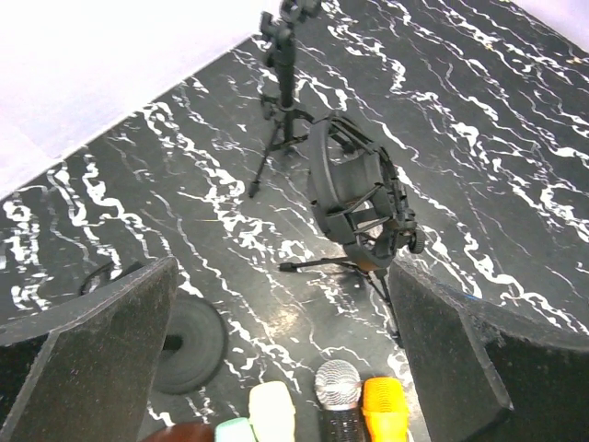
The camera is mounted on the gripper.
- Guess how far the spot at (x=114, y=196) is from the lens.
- around 50.5 centimetres
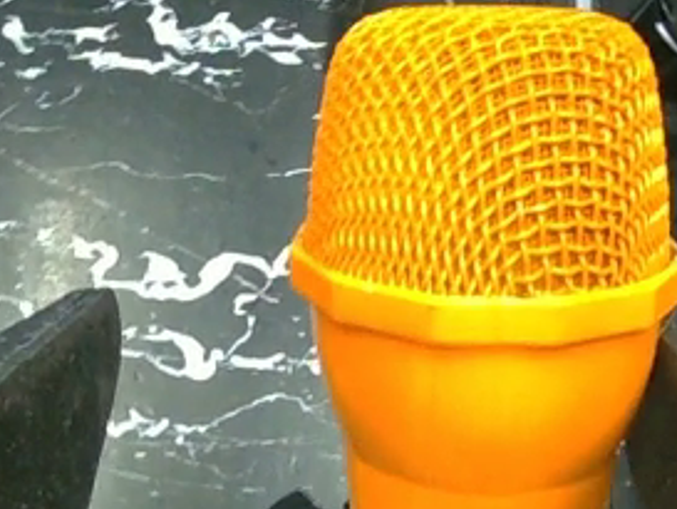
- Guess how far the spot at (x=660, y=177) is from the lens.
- around 11.3 centimetres
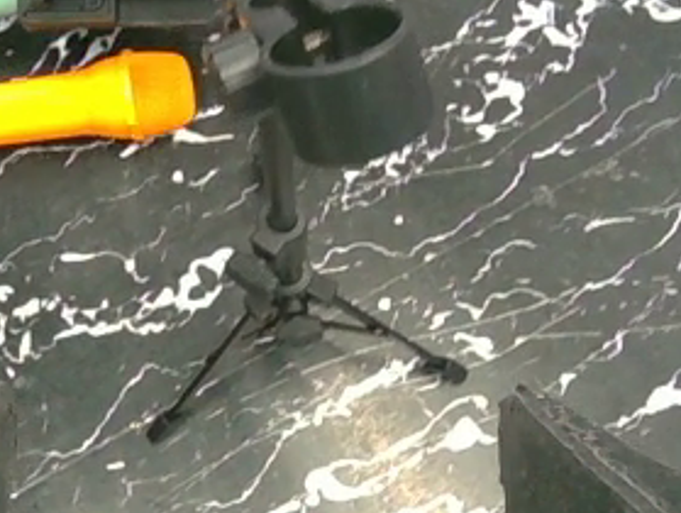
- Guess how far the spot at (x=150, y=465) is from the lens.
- around 49.1 centimetres
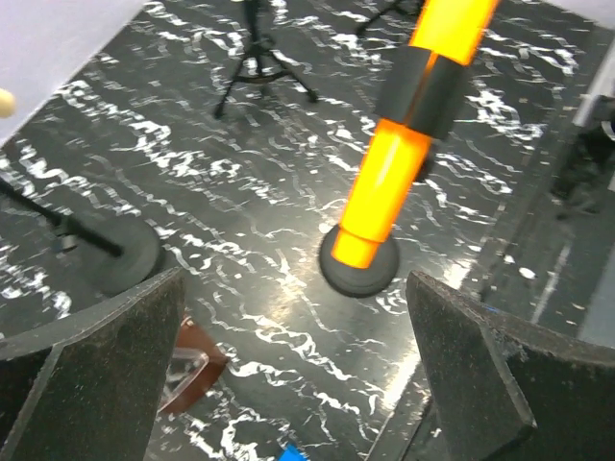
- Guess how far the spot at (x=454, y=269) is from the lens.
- around 51.0 centimetres
